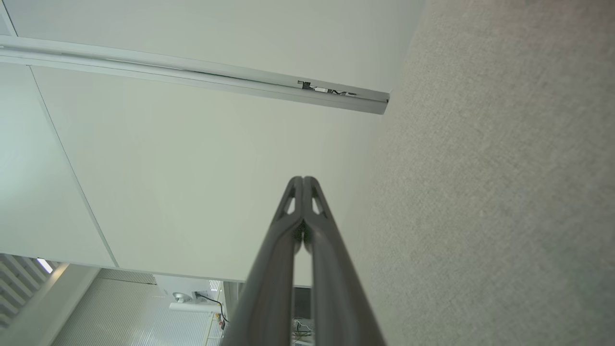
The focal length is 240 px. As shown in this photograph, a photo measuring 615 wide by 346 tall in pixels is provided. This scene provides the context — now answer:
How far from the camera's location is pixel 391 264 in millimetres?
282

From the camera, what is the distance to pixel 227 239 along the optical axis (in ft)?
3.420

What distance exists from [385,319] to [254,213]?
0.731m

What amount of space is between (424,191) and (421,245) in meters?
0.054

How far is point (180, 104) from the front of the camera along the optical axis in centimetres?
70.1

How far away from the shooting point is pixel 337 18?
0.567 m

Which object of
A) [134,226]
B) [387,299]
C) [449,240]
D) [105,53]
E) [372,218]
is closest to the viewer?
[449,240]

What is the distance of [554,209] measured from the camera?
0.121 meters

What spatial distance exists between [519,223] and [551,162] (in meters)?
0.040

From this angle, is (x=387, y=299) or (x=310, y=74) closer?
(x=387, y=299)

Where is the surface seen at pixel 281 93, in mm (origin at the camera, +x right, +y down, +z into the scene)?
(-68, -222, 671)

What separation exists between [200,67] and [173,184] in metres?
0.454

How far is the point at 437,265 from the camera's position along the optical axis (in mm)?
203

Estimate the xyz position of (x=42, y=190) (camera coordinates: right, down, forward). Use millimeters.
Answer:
(-1076, 74, 916)

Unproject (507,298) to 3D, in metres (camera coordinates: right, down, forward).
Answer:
(0.125, 0.078, 0.140)

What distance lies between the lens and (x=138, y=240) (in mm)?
1064

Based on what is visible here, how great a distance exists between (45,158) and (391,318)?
3.990 ft

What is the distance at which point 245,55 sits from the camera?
0.623 meters

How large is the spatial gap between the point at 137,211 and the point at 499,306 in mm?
1161

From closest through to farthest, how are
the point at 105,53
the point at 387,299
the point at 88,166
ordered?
the point at 387,299 < the point at 105,53 < the point at 88,166

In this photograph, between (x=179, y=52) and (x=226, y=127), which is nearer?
(x=179, y=52)

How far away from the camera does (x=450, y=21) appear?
0.232 m
